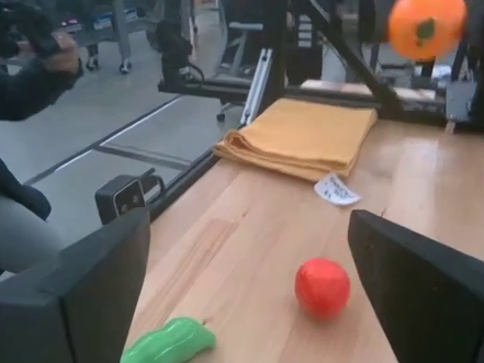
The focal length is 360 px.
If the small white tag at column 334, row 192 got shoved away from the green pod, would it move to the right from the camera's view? yes
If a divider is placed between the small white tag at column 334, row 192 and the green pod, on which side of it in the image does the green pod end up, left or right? left
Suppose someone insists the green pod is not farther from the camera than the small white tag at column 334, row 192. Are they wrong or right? right
